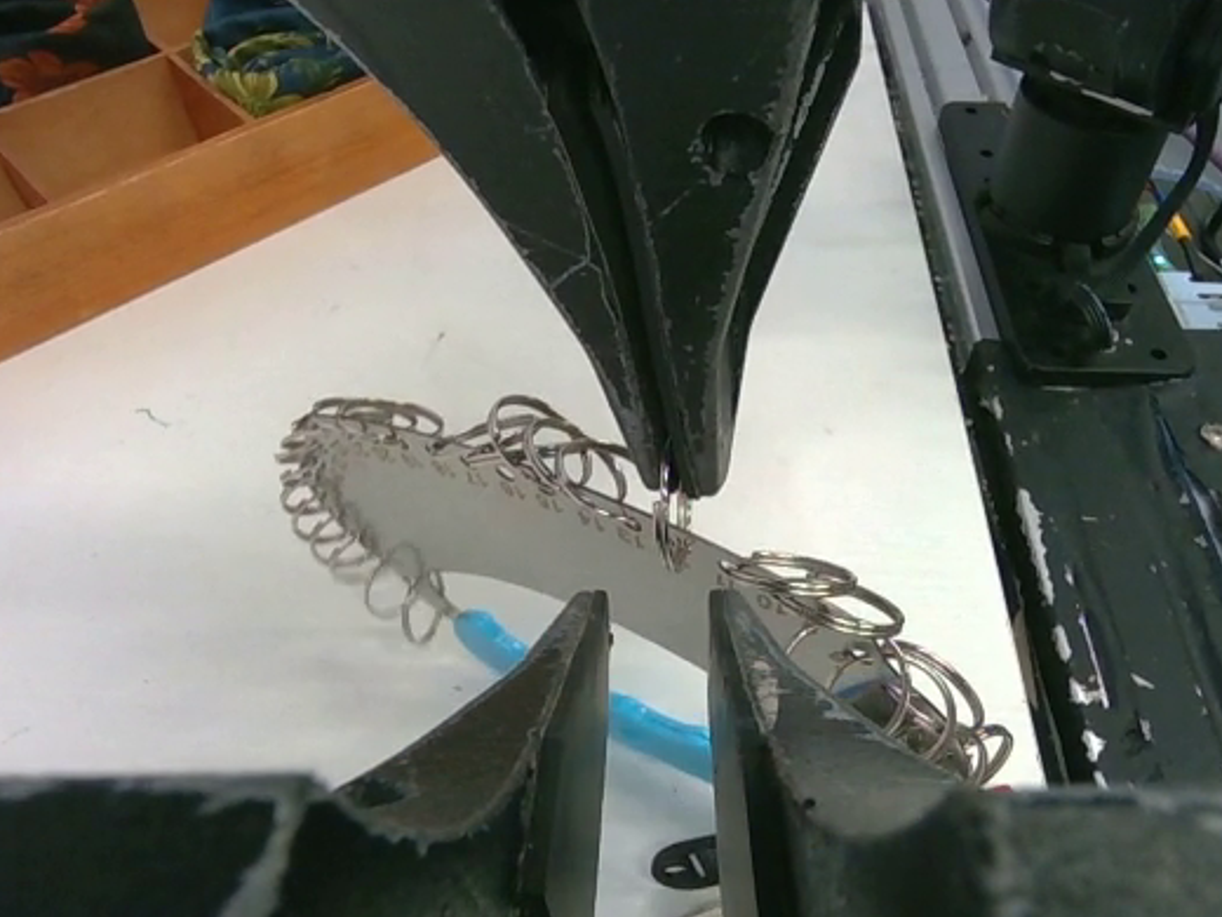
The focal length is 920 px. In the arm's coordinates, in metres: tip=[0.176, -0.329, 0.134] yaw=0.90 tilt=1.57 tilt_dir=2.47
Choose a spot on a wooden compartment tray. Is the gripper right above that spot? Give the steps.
Wooden compartment tray: at (62, 203)
Where the gripper would land: (655, 608)
Error right in the image: about -0.227 m
Error up in the image: about 0.225 m
Image right, in the arm's axes = (cos(yaw), sin(yaw)) = (cos(0.90), sin(0.90)) = (0.622, 0.783)
Image up, in the arm's axes = (-sin(yaw), cos(yaw)) = (-0.783, 0.622)
Move = error right * image right + error up * image up = -0.227 * (0.622, 0.783) + 0.225 * (-0.783, 0.622) = (-0.317, -0.038) m
Target = tip + move = (0.176, -0.329) + (-0.317, -0.038) = (-0.141, -0.367) m
Distance to move = sqrt((-0.317)^2 + (-0.038)^2) = 0.319 m
Lined up (within 0.02 m)? 0.319 >= 0.02, so no
